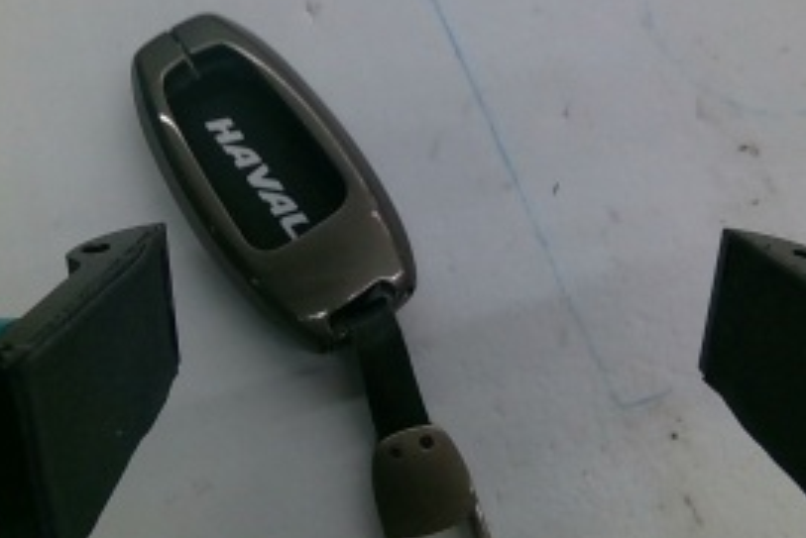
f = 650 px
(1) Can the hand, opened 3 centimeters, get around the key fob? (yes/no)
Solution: no
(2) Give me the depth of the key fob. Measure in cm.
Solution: 14.9
